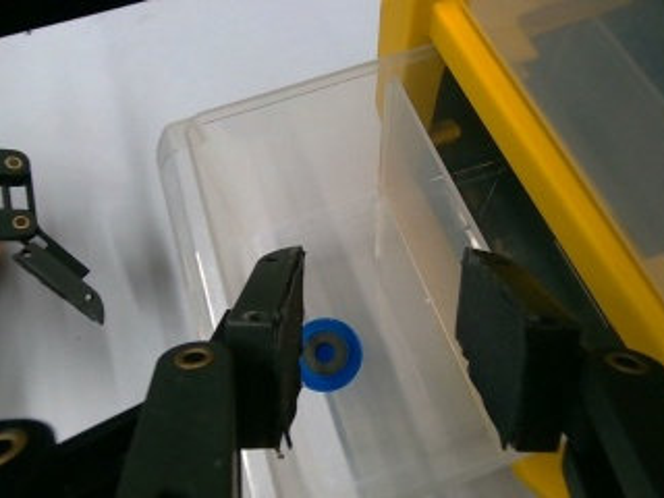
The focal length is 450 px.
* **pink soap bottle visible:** 0.
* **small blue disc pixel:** (328, 353)
